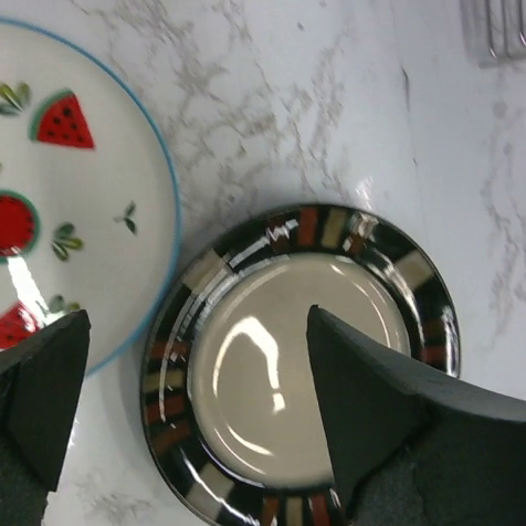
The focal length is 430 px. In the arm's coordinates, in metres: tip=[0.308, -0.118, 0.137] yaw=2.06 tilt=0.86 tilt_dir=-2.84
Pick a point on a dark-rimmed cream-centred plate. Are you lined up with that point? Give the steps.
Dark-rimmed cream-centred plate: pixel (234, 433)
Where the gripper would land, going straight down: (157, 292)
Error right in the image ≈ 0.054 m
Error up in the image ≈ -0.100 m
Image right, in the arm's axes = (cos(yaw), sin(yaw)) = (cos(2.06), sin(2.06)) = (-0.470, 0.883)
Image up, in the arm's axes = (-sin(yaw), cos(yaw)) = (-0.883, -0.470)
Move = error right * image right + error up * image up = 0.054 * (-0.470, 0.883) + (-0.100) * (-0.883, -0.470) = (0.063, 0.095) m
New position = tip + move = (0.308, -0.118) + (0.063, 0.095) = (0.371, -0.023) m
Distance to move = sqrt(0.063^2 + 0.095^2) = 0.114 m
Lined up (within 0.02 m)? 0.114 >= 0.02, so no
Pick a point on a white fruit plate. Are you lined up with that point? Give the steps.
White fruit plate: pixel (9, 187)
Where the gripper would land, going straight down: (157, 292)
Error right in the image ≈ -0.084 m
Error up in the image ≈ 0.062 m
Image right, in the arm's axes = (cos(yaw), sin(yaw)) = (cos(2.06), sin(2.06)) = (-0.470, 0.883)
Image up, in the arm's axes = (-sin(yaw), cos(yaw)) = (-0.883, -0.470)
Move = error right * image right + error up * image up = -0.084 * (-0.470, 0.883) + 0.062 * (-0.883, -0.470) = (-0.015, -0.103) m
New position = tip + move = (0.308, -0.118) + (-0.015, -0.103) = (0.293, -0.221) m
Distance to move = sqrt((-0.015)^2 + (-0.103)^2) = 0.104 m
Lined up (within 0.02 m)? 0.104 >= 0.02, so no
